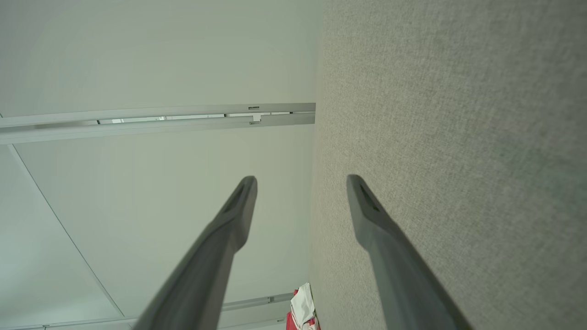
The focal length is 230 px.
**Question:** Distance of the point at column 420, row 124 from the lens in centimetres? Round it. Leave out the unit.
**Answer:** 15

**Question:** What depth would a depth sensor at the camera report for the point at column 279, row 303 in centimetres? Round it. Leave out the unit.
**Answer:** 122

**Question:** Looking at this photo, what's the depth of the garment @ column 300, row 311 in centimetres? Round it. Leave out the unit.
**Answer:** 57

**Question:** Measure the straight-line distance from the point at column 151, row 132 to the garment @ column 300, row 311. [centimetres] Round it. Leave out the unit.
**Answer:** 67

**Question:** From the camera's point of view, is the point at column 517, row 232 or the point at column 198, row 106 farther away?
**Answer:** point at column 198, row 106

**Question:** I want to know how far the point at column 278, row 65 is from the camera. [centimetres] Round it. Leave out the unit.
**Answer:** 70

